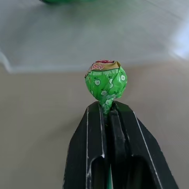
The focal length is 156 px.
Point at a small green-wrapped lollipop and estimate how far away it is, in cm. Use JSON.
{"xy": [106, 85], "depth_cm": 8.5}
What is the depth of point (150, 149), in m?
0.059
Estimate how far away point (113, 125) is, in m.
0.068
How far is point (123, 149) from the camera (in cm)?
6.0
